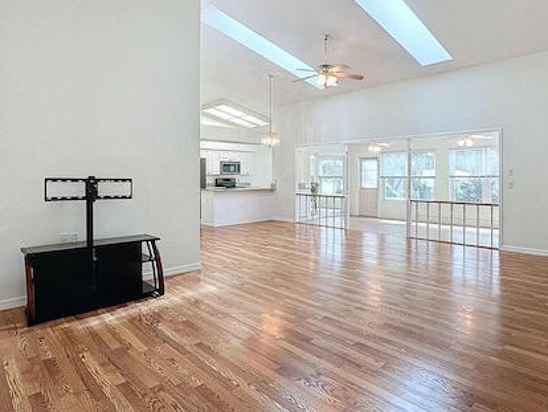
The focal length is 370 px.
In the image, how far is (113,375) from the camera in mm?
2437

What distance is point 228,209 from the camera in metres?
9.54

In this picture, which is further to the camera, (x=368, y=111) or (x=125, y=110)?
(x=368, y=111)

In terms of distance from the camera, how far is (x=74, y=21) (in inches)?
149

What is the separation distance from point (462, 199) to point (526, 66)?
4.18 m

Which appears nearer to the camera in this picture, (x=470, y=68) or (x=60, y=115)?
(x=60, y=115)

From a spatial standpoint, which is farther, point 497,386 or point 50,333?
point 50,333

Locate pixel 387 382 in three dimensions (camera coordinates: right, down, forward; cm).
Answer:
(68, 104, 226)

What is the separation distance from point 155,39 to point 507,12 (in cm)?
452

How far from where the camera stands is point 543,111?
5.36 m

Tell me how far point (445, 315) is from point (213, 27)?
589cm

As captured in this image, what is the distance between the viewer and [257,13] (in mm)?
5503

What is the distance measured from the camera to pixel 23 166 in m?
3.66

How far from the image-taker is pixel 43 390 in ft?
7.55

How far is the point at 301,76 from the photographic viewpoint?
7683 mm

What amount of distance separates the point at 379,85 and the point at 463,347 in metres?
6.18

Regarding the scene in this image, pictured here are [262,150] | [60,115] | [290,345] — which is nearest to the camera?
[290,345]

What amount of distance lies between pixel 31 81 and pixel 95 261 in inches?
73.1

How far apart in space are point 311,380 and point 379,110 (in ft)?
21.5

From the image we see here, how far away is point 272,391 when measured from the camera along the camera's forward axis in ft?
7.22

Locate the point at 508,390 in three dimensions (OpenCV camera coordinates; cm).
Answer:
(135, 104, 214)

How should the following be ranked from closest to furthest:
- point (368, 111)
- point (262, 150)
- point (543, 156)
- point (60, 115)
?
point (60, 115)
point (543, 156)
point (368, 111)
point (262, 150)

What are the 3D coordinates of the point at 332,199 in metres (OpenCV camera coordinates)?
(1.69, -0.22, 10.32)
